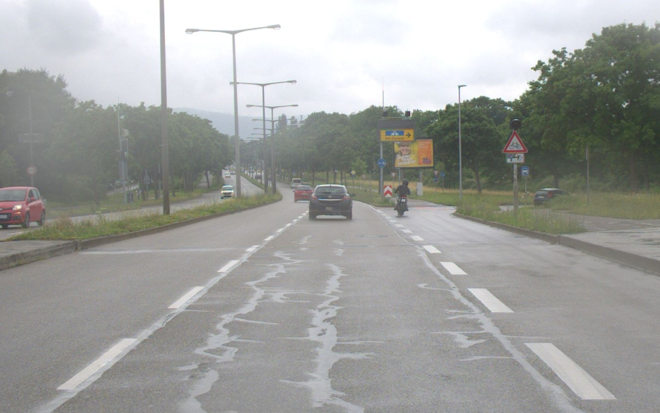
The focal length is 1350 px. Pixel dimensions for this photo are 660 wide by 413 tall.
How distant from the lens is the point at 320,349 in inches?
469

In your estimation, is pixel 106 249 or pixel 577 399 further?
pixel 106 249

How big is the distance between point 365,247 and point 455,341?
15399mm

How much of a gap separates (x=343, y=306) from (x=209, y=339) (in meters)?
3.47

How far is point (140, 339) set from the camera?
40.8ft

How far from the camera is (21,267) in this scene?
21.4 metres

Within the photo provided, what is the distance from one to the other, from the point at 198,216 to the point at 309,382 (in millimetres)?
37387

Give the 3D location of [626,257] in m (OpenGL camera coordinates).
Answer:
(5.60, -0.95, -25.42)

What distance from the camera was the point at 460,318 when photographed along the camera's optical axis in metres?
14.6

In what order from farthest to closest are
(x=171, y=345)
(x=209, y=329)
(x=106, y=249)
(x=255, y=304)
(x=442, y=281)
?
(x=106, y=249) → (x=442, y=281) → (x=255, y=304) → (x=209, y=329) → (x=171, y=345)

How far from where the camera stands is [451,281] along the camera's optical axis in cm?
1956

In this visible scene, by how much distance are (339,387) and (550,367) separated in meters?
1.97

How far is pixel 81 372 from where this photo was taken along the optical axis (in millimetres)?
10362

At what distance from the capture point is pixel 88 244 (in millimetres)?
27318

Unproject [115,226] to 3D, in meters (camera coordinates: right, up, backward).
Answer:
(-5.00, -0.47, -31.55)

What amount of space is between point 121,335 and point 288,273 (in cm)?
833

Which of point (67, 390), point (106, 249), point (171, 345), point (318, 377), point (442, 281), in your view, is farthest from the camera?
point (106, 249)

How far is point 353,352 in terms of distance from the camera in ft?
38.7

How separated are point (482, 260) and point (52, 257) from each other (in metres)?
7.73

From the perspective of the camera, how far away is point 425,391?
971 centimetres

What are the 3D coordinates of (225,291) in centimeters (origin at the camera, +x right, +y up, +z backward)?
(-137, -111, -1778)

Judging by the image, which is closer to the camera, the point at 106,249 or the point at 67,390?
the point at 67,390

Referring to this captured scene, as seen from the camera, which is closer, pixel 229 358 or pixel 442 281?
pixel 229 358
